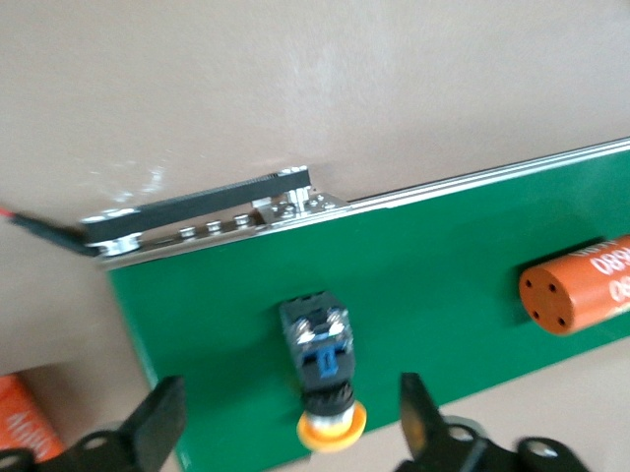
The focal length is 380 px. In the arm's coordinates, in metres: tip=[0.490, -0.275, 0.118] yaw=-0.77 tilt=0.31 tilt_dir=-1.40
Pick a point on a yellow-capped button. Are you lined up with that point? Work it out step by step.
Yellow-capped button: at (321, 368)
Spot straight below the gripper: (275, 325)
Gap right in the picture: about 0.018 m
Gap up in the picture: about -0.009 m
Picture right, in the arm's axes = (cos(yaw), sin(yaw)) = (cos(-0.77), sin(-0.77)) = (0.718, -0.696)
Picture up, in the arm's axes = (-sin(yaw), cos(yaw)) = (0.696, 0.718)
Move = gap right * picture right + gap up * picture up = 0.018 * (0.718, -0.696) + (-0.009) * (0.696, 0.718) = (0.007, -0.019) m
Target = tip + move = (0.490, -0.275) + (0.007, -0.019) = (0.497, -0.294) m
Distance to move = sqrt(0.007^2 + (-0.019)^2) = 0.02025 m
Lined up (within 0.02 m)? 0.02025 >= 0.02, so no
